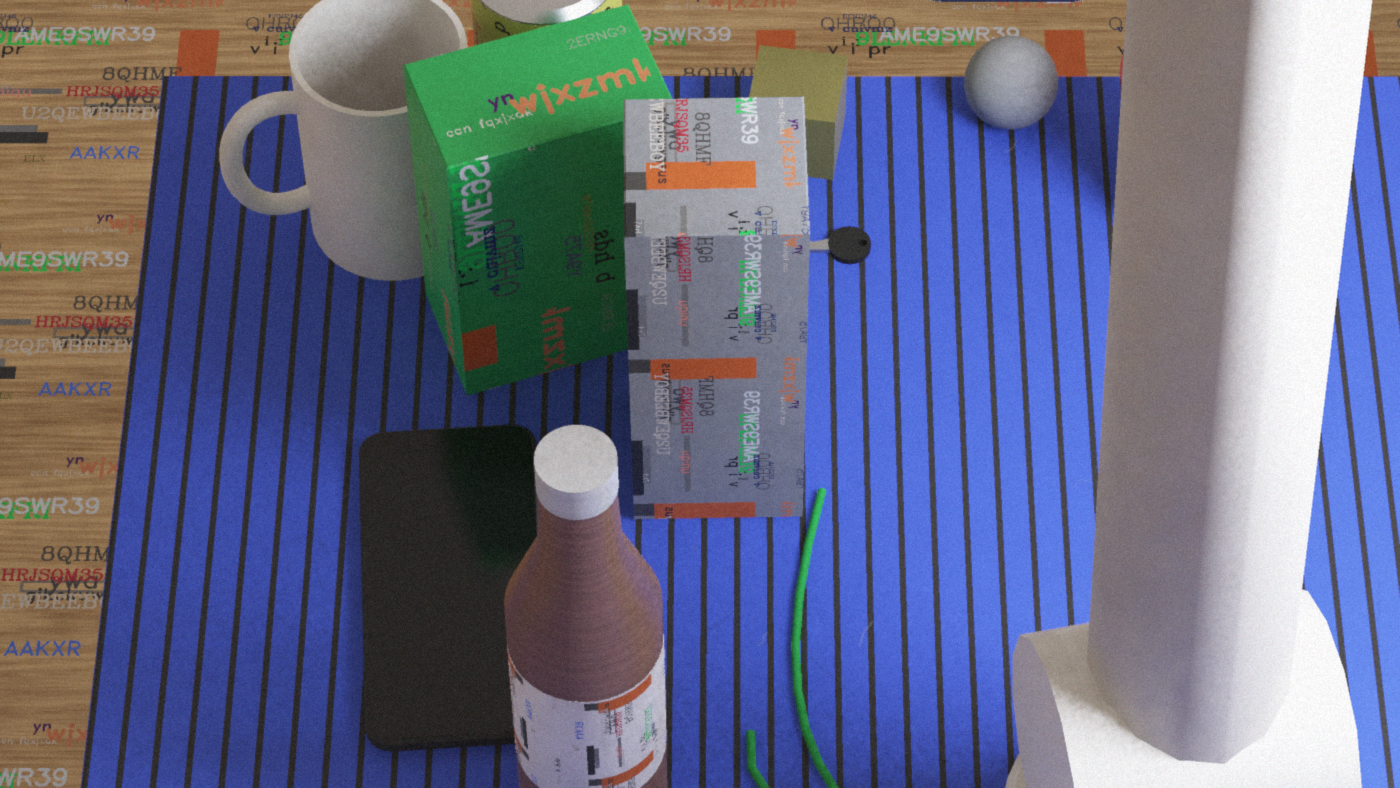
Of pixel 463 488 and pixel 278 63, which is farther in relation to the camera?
pixel 278 63

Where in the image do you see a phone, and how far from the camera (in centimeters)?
[441, 581], 165.2 centimeters

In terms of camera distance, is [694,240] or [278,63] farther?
[278,63]

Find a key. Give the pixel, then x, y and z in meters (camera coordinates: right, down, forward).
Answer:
[844, 245], at (0.065, -0.066, 1.764)

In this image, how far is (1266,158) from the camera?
1.235m

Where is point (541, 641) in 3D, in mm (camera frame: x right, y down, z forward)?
(-59, 92, 1470)

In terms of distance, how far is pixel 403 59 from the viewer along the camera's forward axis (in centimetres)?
174.8

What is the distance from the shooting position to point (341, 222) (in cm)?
173.4

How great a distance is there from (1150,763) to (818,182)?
42.6 centimetres

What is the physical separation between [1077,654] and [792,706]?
0.186 metres

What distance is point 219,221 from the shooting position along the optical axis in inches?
70.04

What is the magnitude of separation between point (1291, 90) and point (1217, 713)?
0.303 meters

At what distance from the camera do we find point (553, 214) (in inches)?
64.64

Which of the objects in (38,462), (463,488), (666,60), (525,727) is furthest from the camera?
(666,60)

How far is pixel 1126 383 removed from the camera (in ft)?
4.377

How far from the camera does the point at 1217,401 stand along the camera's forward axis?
1314 millimetres

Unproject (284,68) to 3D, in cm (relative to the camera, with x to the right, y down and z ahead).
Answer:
(-31.3, -24.5, 297.1)

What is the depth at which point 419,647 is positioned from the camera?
1632 mm

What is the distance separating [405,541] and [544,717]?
0.593ft
